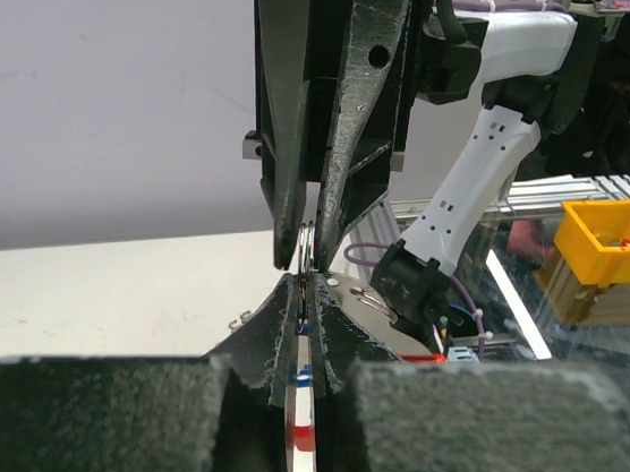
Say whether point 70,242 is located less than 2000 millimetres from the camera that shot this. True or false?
true
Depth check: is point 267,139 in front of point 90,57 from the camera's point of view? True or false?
true
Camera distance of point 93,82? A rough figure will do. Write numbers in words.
six hundred twenty-five millimetres
